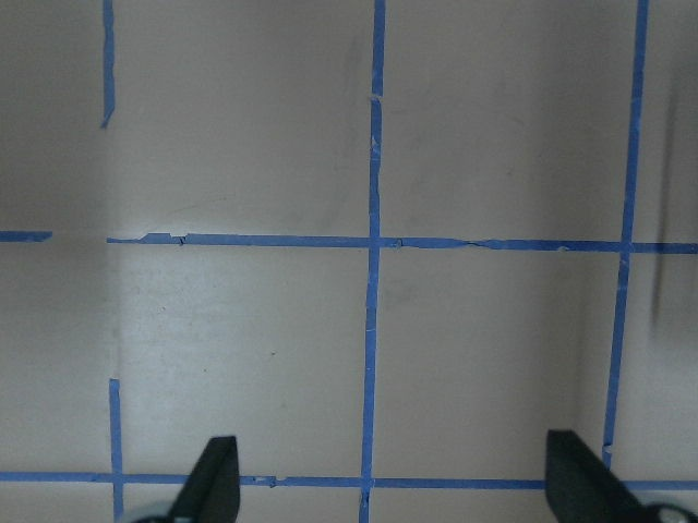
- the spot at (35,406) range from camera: 49.2 cm
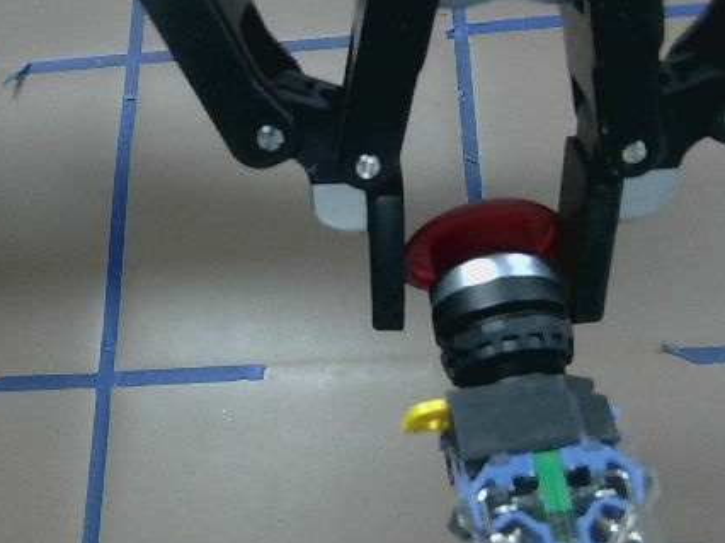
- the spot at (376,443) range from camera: 46.5 cm
